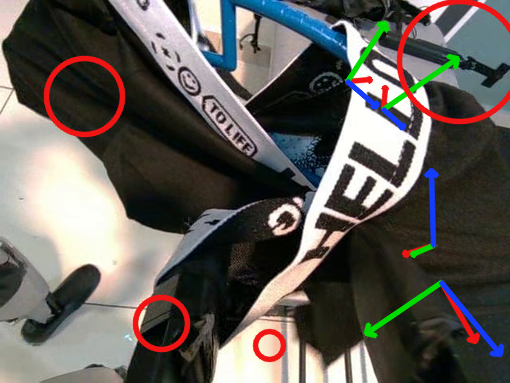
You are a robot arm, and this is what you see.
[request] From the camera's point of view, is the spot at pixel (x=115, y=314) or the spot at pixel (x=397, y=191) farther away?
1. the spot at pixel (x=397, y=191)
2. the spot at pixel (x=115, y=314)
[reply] 2
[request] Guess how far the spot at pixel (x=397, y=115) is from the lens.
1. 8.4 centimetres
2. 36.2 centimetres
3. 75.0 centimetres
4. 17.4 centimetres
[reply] 1
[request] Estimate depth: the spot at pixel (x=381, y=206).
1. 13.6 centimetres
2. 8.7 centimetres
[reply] 2
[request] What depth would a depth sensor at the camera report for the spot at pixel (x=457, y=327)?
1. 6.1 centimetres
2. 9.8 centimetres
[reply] 1
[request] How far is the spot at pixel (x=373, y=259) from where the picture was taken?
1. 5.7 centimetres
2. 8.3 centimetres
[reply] 2
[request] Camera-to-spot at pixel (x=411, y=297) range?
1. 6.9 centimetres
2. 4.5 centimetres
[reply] 1
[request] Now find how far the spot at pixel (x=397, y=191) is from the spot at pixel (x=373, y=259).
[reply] 1.9 centimetres
